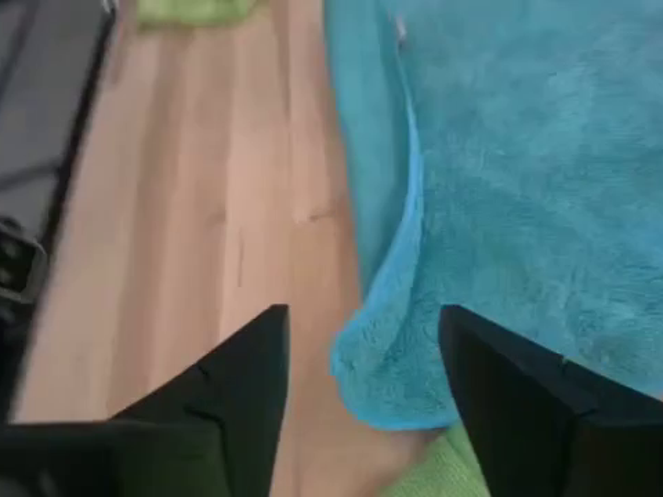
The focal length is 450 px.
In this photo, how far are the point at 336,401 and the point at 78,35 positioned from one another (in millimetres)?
471

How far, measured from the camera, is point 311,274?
0.822 feet

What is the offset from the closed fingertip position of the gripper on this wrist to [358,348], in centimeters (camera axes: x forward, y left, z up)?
(10.0, -0.1, -2.8)

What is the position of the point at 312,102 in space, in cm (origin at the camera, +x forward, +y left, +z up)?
(30.9, 1.3, 10.0)

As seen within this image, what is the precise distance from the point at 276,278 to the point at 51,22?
0.46 meters

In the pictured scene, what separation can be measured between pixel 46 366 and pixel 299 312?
17.1 cm

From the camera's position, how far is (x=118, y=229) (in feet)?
1.03

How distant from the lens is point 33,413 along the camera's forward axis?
0.27 meters

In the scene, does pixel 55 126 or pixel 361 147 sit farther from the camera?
pixel 55 126

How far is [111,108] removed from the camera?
0.38m

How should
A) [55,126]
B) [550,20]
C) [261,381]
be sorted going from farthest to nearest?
[55,126] → [550,20] → [261,381]

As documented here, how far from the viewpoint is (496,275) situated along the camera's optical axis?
0.22 meters

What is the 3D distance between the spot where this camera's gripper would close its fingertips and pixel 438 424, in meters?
0.11

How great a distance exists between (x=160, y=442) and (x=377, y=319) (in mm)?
177

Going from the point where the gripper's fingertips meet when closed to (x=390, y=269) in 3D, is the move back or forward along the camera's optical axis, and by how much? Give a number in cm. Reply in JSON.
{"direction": "forward", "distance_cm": 11.2}

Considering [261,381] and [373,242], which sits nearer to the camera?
[261,381]

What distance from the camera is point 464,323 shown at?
0.09 meters

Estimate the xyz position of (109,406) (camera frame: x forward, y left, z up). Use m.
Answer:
(0.254, 0.126, -0.090)

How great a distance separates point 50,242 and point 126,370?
136 millimetres

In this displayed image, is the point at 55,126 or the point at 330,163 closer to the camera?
the point at 330,163

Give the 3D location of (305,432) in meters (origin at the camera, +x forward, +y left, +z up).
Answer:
(0.214, 0.012, -0.088)

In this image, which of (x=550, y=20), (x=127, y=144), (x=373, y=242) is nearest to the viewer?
(x=373, y=242)

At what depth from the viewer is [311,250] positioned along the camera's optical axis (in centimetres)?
25.7

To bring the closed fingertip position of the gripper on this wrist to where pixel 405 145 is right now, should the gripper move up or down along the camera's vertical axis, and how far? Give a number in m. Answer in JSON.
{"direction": "up", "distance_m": 0.079}

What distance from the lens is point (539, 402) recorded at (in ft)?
0.22

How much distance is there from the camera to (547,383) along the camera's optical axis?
0.07m
